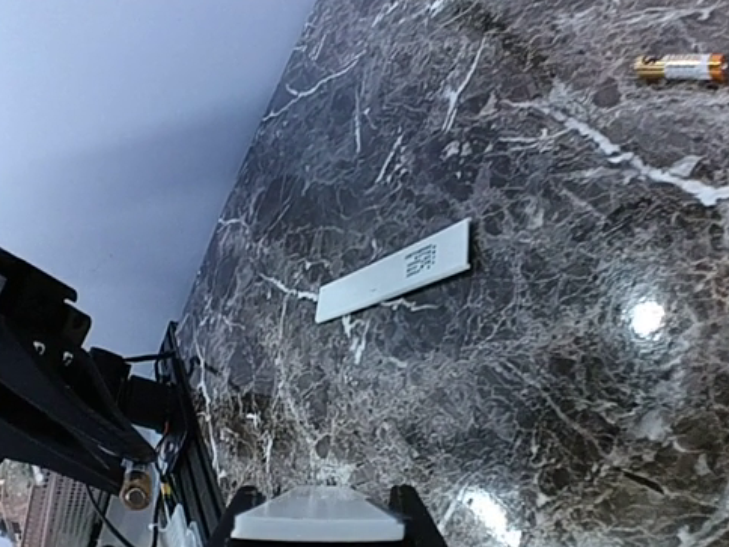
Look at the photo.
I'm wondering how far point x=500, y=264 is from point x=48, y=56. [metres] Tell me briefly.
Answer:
The 3D distance between point x=48, y=56 and point x=500, y=264 comes to 0.711m.
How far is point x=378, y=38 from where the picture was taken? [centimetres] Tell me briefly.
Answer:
In this image, the depth of point x=378, y=38 is roughly 45.4cm.
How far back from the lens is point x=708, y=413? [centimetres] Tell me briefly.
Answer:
From where the picture was taken, point x=708, y=413 is about 13.8cm away.
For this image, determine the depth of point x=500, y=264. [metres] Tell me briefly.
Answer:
Looking through the camera, point x=500, y=264 is about 0.242m away.
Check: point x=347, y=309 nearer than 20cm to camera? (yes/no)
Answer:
no
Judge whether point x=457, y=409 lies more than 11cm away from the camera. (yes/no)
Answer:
yes
